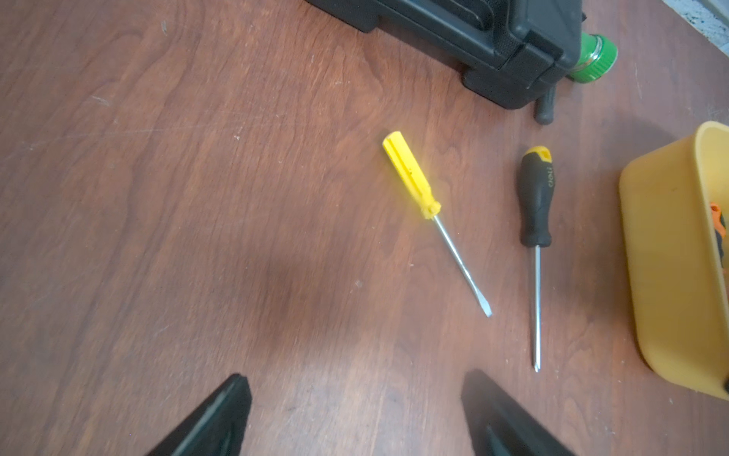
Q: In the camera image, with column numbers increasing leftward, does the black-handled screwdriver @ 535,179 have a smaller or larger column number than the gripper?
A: smaller
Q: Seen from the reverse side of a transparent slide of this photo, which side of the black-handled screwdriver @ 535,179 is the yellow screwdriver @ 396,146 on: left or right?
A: right
